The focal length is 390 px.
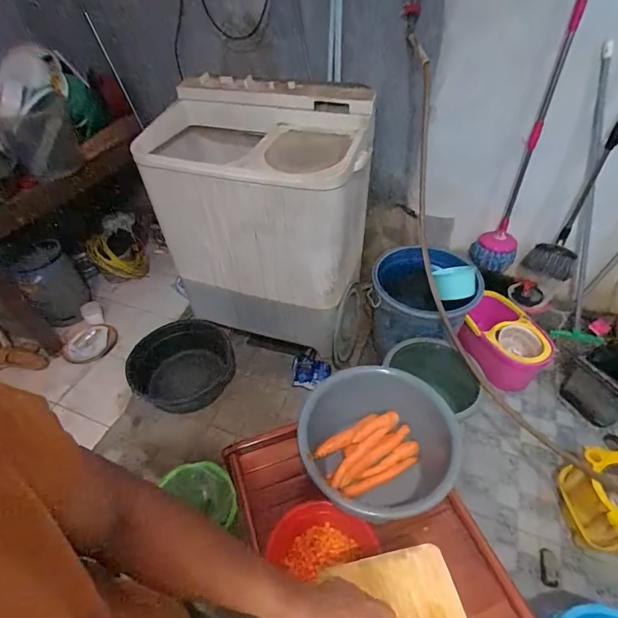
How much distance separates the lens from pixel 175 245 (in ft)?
4.84

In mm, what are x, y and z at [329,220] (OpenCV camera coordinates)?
(64, -275, 1222)

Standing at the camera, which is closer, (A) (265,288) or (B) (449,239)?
(A) (265,288)

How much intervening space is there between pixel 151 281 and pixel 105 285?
0.827 feet

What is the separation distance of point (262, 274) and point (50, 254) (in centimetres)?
111.5

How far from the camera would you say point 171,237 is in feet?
4.77

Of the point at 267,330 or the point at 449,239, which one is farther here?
the point at 449,239

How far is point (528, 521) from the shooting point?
1.29m

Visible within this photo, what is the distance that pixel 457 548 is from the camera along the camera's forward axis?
0.75 m

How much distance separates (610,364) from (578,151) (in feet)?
2.70

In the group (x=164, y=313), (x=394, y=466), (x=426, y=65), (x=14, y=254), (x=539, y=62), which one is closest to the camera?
(x=394, y=466)

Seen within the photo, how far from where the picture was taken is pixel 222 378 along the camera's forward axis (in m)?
1.66

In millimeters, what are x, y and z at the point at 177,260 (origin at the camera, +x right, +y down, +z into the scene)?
(-509, -187, 1531)

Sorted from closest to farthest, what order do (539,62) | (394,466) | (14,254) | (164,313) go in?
(394,466) → (539,62) → (14,254) → (164,313)

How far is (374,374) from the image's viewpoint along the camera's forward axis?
850 mm

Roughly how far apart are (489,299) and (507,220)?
37.2 cm

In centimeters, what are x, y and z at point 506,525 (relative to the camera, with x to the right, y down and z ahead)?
(64.9, 71.2, 129.5)

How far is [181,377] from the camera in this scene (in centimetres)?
165.9

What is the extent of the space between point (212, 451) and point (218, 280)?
72.1 centimetres

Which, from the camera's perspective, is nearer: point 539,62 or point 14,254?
point 539,62

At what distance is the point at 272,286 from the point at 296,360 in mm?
385

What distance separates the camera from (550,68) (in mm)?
1440

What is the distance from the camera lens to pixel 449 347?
146.6cm
